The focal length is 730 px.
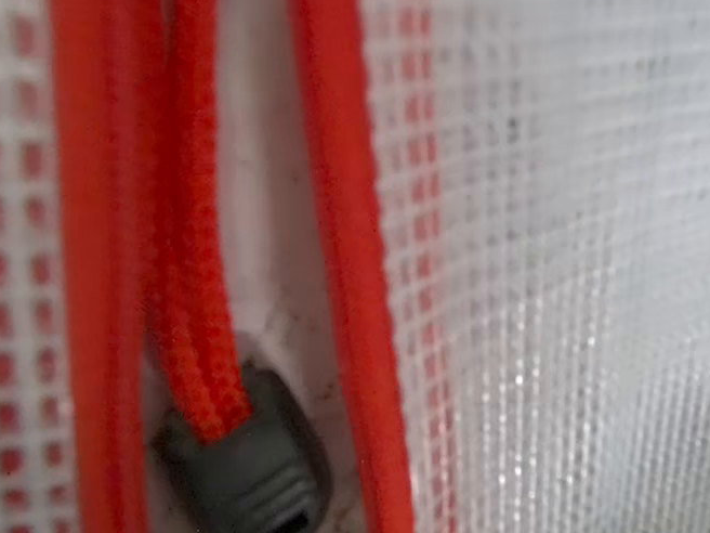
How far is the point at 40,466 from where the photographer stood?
0.065m

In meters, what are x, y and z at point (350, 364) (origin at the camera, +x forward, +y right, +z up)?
(0.075, 0.000, -0.010)

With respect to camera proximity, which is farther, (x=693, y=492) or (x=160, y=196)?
(x=693, y=492)

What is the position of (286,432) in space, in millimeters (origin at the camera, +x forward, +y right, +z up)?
(71, -6, -16)

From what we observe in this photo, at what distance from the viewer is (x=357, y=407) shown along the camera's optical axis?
77 millimetres

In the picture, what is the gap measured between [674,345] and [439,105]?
4.8cm

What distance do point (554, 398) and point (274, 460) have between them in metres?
0.038

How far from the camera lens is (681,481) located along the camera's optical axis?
0.105 meters

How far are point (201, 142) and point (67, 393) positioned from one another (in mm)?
23

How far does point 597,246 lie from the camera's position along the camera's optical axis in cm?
8.4

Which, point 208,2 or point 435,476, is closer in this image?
point 208,2

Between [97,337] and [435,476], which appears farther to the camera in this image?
[435,476]

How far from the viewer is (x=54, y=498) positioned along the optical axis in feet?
0.219

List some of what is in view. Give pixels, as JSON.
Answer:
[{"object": "clear mesh document bag", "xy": [699, 217]}]

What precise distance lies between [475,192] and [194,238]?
30mm

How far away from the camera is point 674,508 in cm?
10.7

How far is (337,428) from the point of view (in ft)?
0.263

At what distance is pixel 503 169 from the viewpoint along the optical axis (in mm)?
77
